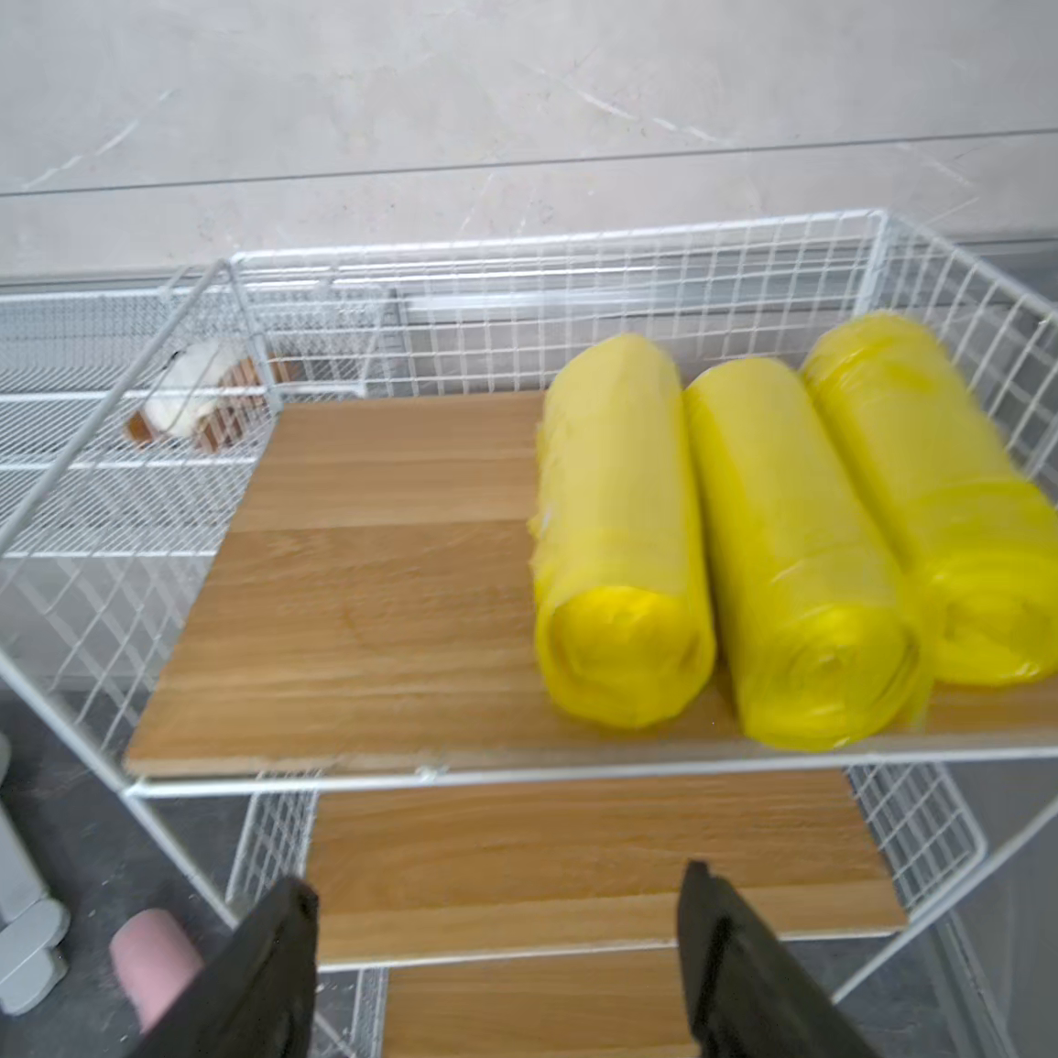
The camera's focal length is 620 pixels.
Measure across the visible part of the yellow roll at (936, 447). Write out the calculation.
True size ≈ 12.9 cm
Edges: (877, 313), (1038, 678)
Apparent size = √((1038 − 877)² + (678 − 313)²) = 399 px
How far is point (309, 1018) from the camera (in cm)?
8.9
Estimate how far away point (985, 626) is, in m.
0.164
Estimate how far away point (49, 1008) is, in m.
0.491
